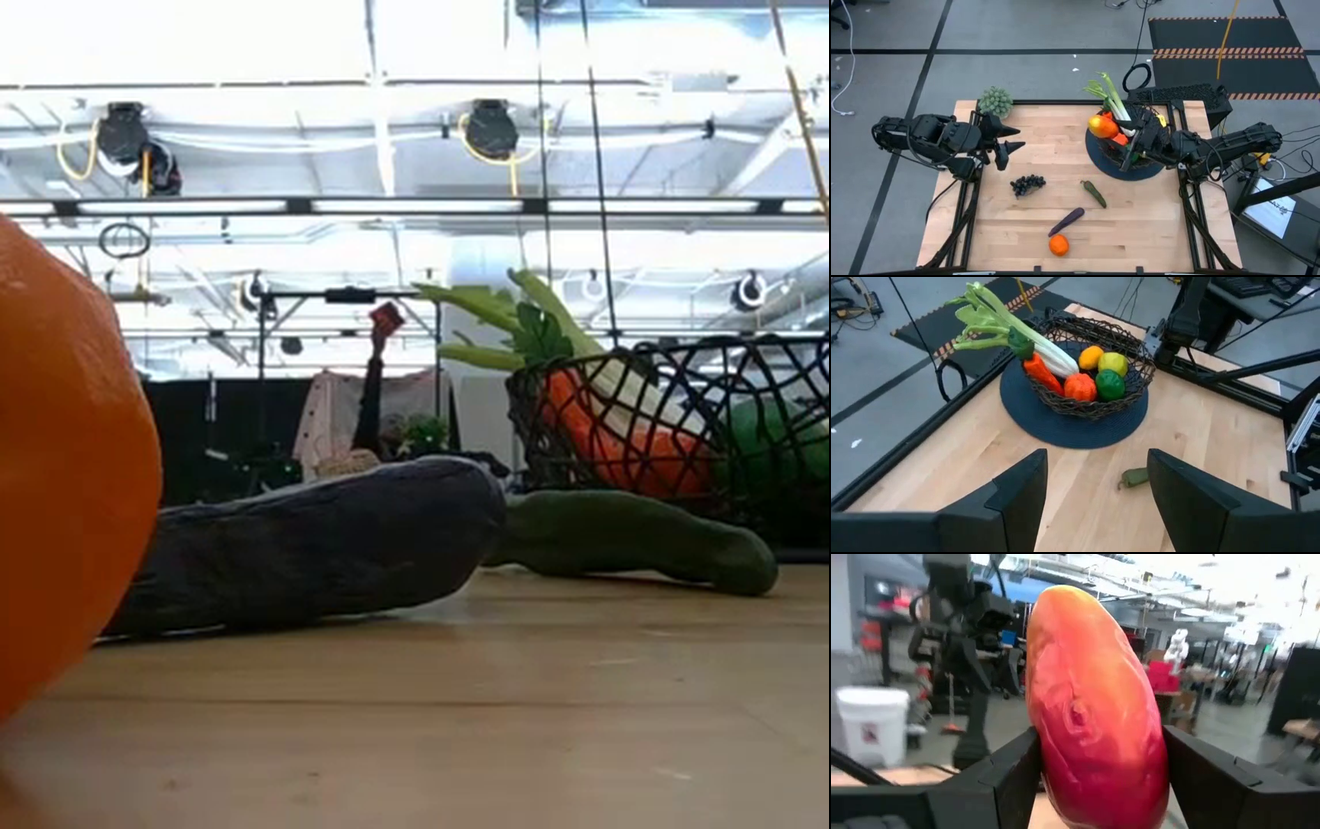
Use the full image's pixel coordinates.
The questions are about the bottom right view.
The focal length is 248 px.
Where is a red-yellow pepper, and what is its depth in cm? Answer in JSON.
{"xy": [1094, 707], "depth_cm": 8.7}
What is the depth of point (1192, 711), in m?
3.600
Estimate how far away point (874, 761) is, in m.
1.969
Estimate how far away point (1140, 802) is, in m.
0.085
